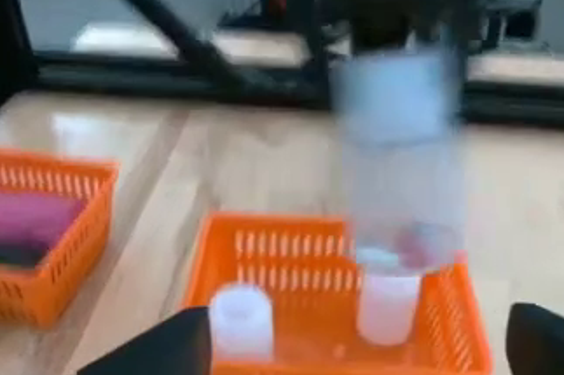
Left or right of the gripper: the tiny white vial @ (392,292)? right
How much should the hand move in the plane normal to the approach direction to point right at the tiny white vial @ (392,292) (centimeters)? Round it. 4 cm to the right, then 8 cm down
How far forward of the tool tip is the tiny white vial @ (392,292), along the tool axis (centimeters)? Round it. 18 cm
